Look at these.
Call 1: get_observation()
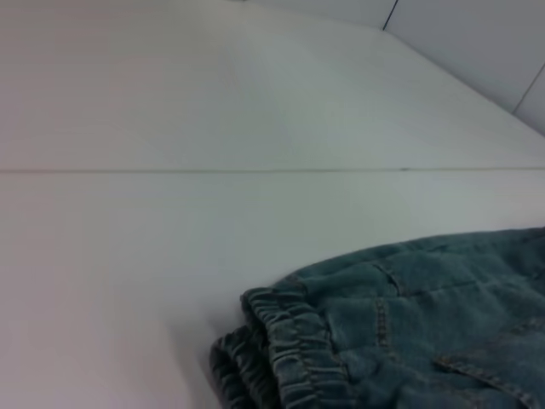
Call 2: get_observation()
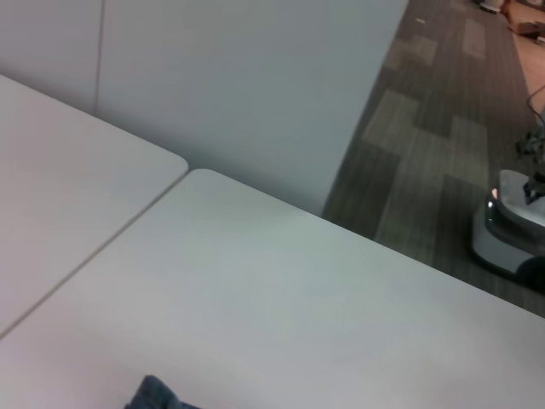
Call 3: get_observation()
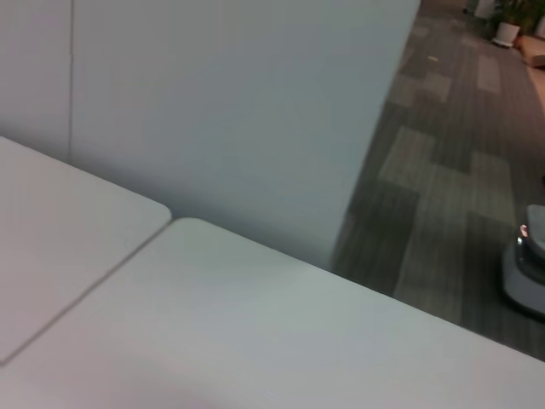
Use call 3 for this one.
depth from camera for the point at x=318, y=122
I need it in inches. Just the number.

23.0

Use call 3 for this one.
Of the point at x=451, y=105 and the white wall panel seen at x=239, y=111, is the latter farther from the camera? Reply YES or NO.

NO.

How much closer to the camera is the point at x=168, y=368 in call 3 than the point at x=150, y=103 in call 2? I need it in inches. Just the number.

12.8

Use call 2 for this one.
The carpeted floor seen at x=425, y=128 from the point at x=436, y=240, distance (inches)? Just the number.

43.5

